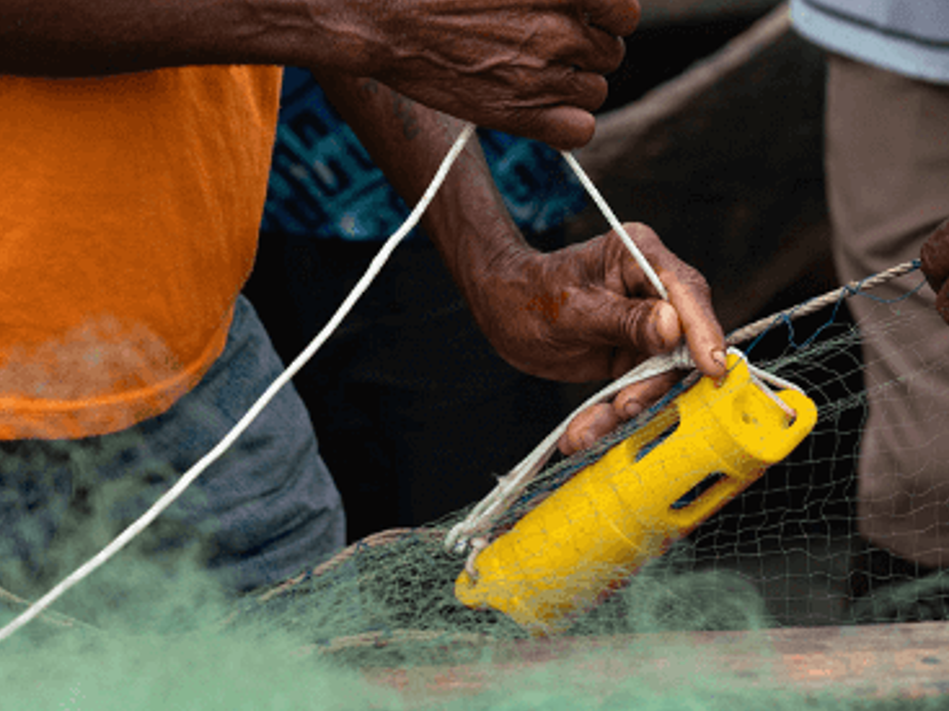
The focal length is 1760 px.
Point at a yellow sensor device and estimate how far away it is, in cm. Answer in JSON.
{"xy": [637, 500], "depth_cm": 84.7}
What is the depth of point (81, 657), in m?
0.778
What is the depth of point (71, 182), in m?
0.830
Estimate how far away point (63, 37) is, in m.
0.774
